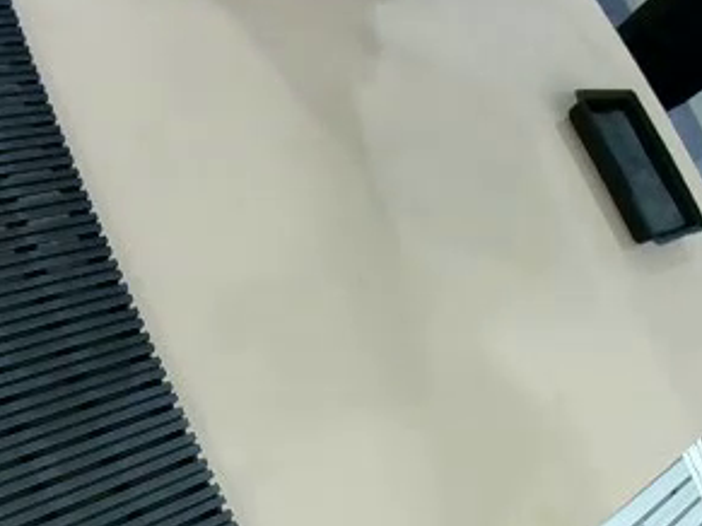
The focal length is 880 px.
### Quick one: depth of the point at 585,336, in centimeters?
77.6 cm

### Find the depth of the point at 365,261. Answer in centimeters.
65.1 cm

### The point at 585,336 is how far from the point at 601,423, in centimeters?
8.4 cm

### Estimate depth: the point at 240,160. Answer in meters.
0.621 m

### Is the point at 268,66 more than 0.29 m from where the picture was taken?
yep

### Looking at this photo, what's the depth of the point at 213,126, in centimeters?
62.2 cm

